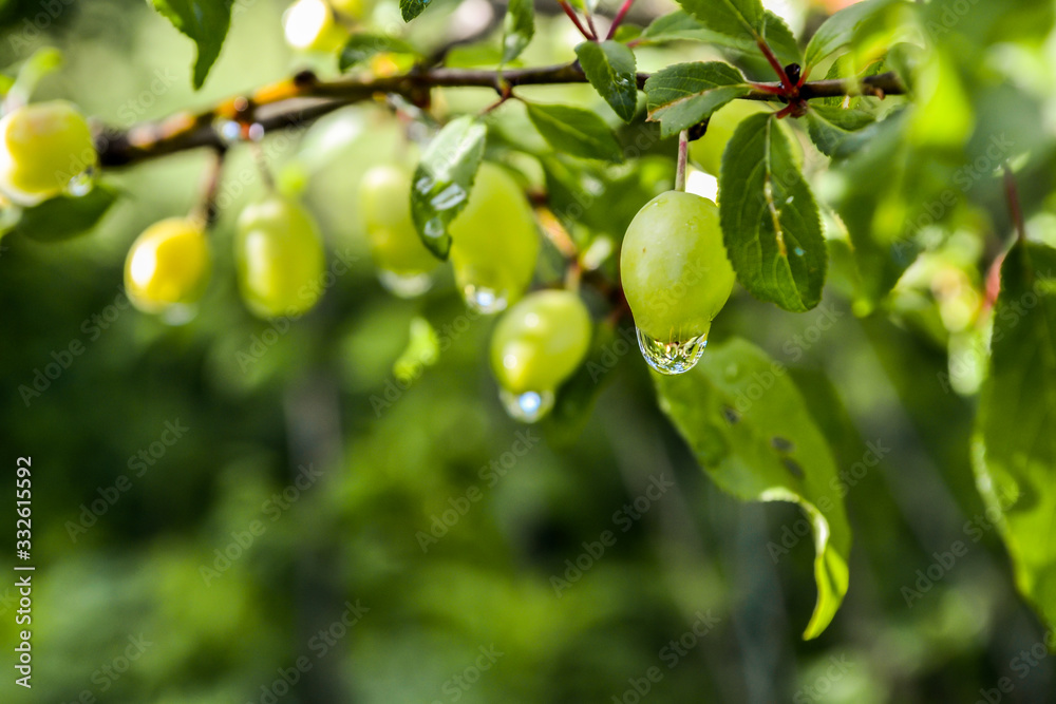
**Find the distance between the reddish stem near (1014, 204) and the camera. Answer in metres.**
0.156 metres or so.

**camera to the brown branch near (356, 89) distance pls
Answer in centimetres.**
Somewhere near 18.0 centimetres.

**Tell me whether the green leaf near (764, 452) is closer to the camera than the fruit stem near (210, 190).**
Yep.

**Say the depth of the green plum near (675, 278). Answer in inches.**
That's 5.2 inches.

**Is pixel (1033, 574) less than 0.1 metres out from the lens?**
Nope.

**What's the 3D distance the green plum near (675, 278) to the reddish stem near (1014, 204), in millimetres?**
Straight line: 63 millimetres.

